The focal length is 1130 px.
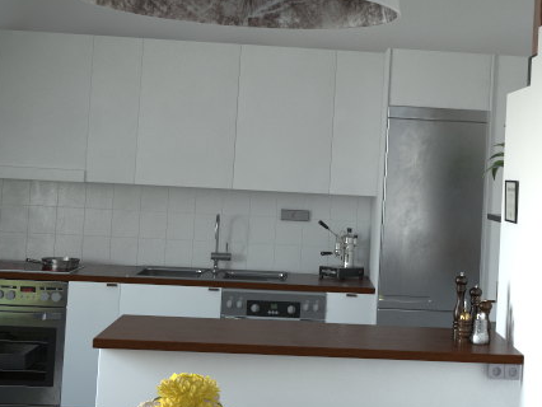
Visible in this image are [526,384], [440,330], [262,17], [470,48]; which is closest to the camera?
[262,17]

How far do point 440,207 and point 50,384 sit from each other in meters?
2.51

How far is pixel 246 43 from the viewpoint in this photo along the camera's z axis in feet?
24.6

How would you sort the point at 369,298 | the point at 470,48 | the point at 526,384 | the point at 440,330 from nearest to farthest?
1. the point at 526,384
2. the point at 440,330
3. the point at 369,298
4. the point at 470,48

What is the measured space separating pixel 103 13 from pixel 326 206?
1.94 m

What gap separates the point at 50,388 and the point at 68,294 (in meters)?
0.55

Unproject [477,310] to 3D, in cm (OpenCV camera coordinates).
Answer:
(88, 46, 480)

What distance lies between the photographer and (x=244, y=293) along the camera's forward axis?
6802mm

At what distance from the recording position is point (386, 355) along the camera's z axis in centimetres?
446

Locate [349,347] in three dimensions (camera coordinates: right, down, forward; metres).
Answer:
(0.31, 0.57, 4.48)

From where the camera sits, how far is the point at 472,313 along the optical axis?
480 cm

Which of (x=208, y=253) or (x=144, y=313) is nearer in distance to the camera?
(x=144, y=313)

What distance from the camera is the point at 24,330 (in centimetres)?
686

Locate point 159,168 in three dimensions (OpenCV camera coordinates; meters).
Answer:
(-0.68, -0.22, 7.09)

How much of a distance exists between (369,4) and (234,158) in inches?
177

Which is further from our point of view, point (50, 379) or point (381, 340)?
point (50, 379)

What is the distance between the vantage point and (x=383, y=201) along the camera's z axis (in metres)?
6.75

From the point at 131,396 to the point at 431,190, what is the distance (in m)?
2.77

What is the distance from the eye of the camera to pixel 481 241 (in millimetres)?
6727

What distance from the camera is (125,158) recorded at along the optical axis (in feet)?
23.3

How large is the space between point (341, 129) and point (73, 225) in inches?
74.6

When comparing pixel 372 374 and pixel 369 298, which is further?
pixel 369 298

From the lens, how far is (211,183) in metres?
7.08
